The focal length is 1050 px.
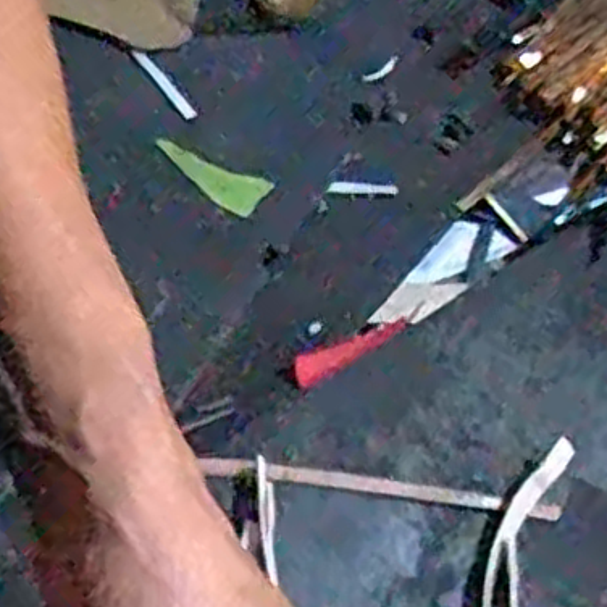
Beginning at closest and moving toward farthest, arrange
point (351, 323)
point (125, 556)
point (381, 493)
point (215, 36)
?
point (125, 556)
point (381, 493)
point (351, 323)
point (215, 36)

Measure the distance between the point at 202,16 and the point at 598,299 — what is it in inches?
12.43

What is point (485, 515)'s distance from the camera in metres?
0.563

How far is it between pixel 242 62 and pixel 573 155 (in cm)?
23.3

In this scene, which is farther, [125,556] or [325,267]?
[325,267]

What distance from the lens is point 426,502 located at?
56.3cm

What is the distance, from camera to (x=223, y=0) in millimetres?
699

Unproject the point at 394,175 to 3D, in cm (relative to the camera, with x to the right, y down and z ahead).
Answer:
(5.9, -8.4, 68.3)

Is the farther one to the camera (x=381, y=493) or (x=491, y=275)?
(x=491, y=275)

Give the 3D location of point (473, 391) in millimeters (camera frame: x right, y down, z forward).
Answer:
(96, 48, 617)

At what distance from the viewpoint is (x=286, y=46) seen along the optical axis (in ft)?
2.308

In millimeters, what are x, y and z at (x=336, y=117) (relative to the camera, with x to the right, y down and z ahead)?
(22, -125, 692)

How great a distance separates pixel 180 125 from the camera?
66.0 centimetres

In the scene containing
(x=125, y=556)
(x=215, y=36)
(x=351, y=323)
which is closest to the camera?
(x=125, y=556)

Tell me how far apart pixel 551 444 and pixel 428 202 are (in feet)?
0.573

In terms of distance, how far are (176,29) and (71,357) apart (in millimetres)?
453

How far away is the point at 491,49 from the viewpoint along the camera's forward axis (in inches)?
28.79

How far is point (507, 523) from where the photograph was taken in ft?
1.850

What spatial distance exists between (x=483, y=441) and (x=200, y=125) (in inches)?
10.21

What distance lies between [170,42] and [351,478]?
32.1 cm

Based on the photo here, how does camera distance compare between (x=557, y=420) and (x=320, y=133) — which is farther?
(x=320, y=133)

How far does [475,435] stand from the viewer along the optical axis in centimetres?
59.7

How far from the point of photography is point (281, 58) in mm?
701
